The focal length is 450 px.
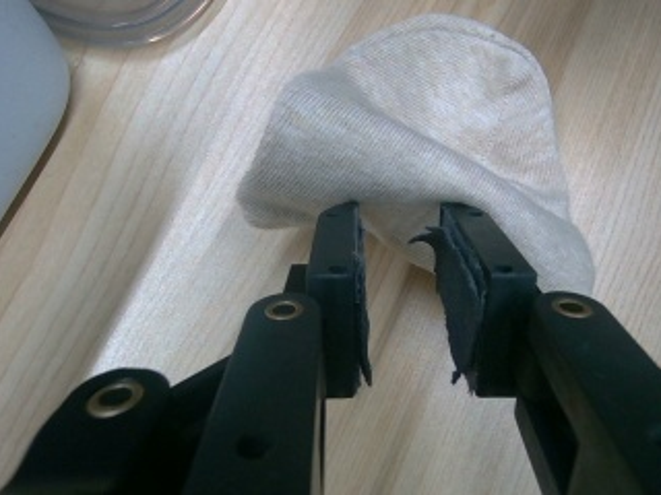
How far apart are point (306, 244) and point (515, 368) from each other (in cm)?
8.0

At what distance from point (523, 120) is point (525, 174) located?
0.01 metres

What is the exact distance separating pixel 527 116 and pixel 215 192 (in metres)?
0.10

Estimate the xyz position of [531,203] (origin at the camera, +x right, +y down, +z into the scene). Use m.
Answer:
(0.049, -0.011, 0.105)

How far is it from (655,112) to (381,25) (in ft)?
0.33

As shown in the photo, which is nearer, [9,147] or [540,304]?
[540,304]

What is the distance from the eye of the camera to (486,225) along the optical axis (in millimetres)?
89

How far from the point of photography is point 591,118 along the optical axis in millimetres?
147

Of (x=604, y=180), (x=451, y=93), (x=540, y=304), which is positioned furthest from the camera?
(x=604, y=180)

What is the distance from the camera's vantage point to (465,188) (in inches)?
3.87

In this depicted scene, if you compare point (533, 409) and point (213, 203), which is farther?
point (213, 203)

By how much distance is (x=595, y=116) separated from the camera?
14.7 cm

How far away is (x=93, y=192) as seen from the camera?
0.15 metres

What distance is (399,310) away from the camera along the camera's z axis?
0.14 metres

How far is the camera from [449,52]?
0.11 m

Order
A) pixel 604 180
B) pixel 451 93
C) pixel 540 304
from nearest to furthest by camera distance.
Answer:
pixel 540 304 < pixel 451 93 < pixel 604 180

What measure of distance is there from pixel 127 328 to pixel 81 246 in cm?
3.0

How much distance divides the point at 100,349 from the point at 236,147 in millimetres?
74

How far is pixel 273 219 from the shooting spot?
0.12 metres

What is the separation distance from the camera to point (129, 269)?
0.14 meters

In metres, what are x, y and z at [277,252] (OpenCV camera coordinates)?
(-0.016, 0.002, 0.142)

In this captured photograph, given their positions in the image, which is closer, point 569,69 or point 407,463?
point 407,463

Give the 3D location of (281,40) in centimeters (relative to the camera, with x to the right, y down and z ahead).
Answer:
(-1.7, -7.2, 15.8)
